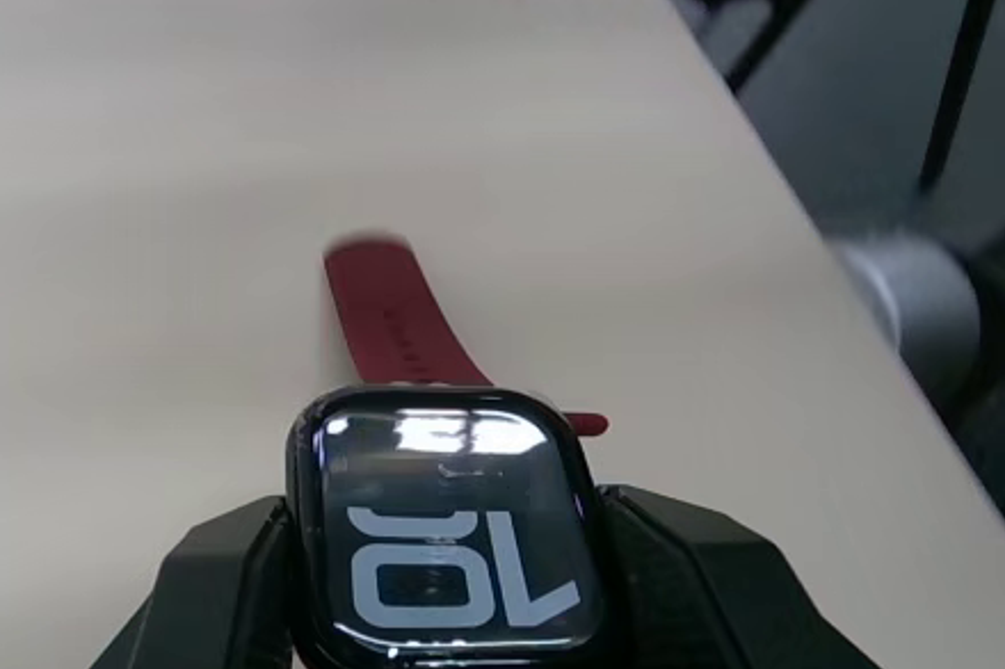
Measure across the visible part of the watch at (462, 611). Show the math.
True size ~ 3.2 cm
Endpoints: (295, 617), (621, 606)
Size in the image = sqrt((621 - 295)**2 + (617 - 606)**2) = 326 px
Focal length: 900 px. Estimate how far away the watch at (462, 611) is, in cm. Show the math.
Depth = focal length * true size / size in the image = 900 * 3.2 / 326 = 8.8 cm
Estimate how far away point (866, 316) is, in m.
0.21
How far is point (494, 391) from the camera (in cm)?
10.9
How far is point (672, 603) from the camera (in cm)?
8.0
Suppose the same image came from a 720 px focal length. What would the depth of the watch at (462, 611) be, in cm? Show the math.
Depth = focal length * true size / size in the image = 720 * 3.2 / 326 = 7.1 cm
